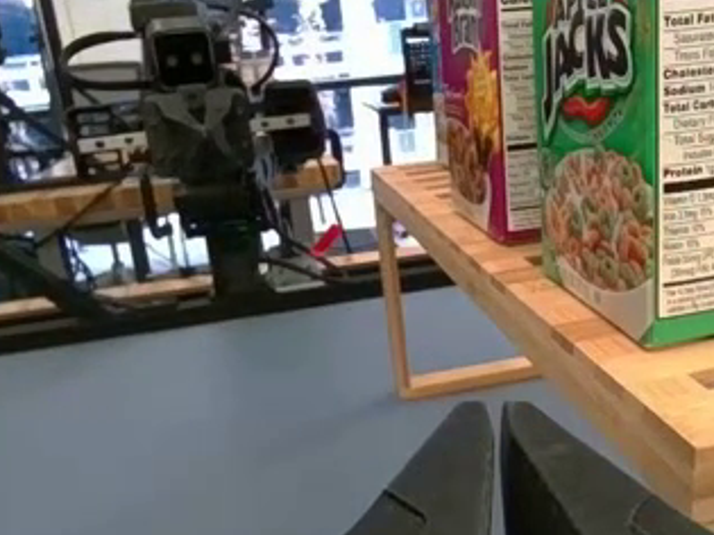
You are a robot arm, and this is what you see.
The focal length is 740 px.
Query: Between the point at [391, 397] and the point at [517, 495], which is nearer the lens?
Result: The point at [517, 495].
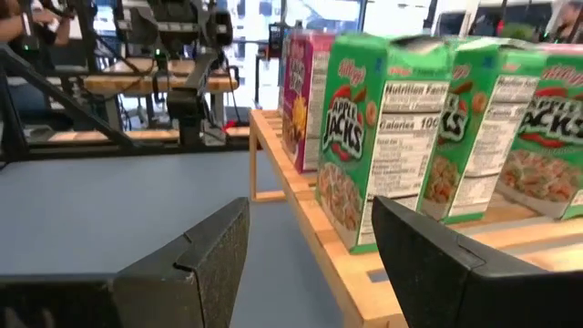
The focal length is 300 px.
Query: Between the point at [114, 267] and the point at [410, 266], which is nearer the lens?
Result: The point at [410, 266].
